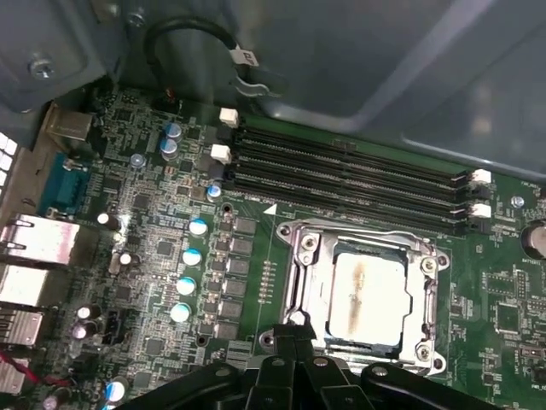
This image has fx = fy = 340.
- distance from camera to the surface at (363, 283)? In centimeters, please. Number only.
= 17.7
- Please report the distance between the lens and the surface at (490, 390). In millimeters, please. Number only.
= 187
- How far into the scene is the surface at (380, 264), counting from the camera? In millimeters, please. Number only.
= 182
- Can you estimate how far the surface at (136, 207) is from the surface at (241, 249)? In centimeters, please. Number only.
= 5.7
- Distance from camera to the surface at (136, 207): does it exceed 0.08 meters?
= yep
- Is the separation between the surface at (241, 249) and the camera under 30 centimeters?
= yep
